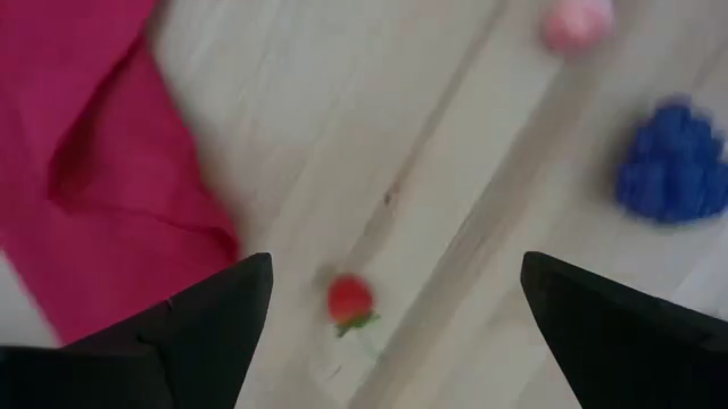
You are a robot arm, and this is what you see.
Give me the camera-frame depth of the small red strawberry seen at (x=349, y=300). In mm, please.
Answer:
The camera is 201 mm from the small red strawberry seen at (x=349, y=300).
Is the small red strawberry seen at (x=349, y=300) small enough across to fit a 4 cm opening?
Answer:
Yes
